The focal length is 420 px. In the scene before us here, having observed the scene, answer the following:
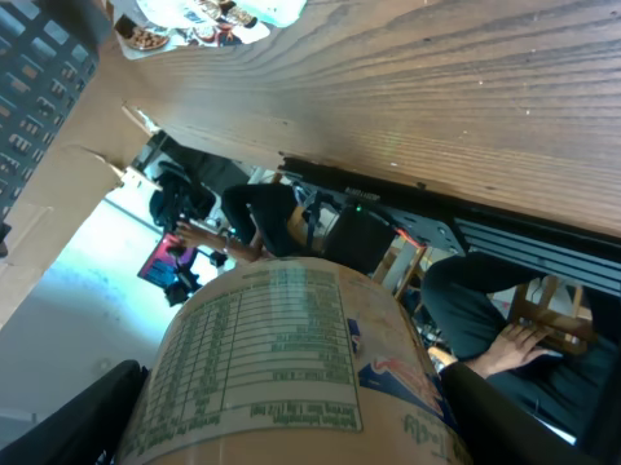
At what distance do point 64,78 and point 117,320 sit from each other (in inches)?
164.43

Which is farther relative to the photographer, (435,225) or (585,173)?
(435,225)

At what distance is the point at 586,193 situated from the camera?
0.858ft

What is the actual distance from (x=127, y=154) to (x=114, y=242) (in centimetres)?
369.6

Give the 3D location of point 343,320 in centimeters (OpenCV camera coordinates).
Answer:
(0.6, 1.6, 7.6)

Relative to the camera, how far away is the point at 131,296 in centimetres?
418.7

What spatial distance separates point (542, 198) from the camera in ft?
0.967

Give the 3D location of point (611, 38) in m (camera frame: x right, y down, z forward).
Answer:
(0.121, -0.078, 0.168)

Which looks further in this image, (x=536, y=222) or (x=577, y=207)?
(x=536, y=222)

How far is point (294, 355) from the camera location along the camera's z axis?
0.068 meters

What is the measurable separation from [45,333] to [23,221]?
12.297ft

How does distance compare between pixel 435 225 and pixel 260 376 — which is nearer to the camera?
pixel 260 376

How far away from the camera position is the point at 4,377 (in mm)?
3615

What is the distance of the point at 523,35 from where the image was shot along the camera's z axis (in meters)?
0.189

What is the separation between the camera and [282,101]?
39.8 centimetres

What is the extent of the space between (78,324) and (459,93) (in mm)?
4439

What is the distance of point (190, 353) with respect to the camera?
2.93 inches

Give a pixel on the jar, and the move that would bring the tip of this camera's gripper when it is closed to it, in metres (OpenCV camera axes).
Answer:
(281, 368), offset (-0.003, -0.013, -0.030)
